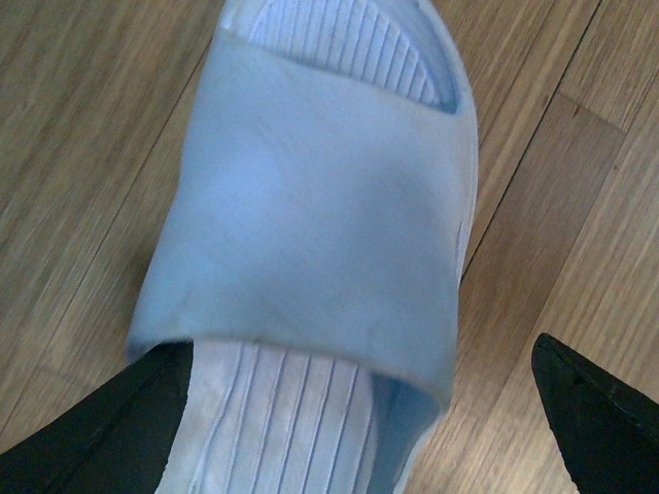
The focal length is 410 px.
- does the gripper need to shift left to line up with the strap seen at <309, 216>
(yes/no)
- Yes.
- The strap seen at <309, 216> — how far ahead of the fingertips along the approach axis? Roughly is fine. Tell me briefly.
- About 10 millimetres, forward only.
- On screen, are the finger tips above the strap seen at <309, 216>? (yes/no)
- No.
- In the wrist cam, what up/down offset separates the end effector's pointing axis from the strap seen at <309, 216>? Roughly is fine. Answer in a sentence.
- I'd say 30 millimetres up.
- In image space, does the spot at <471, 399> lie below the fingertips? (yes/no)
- Yes.
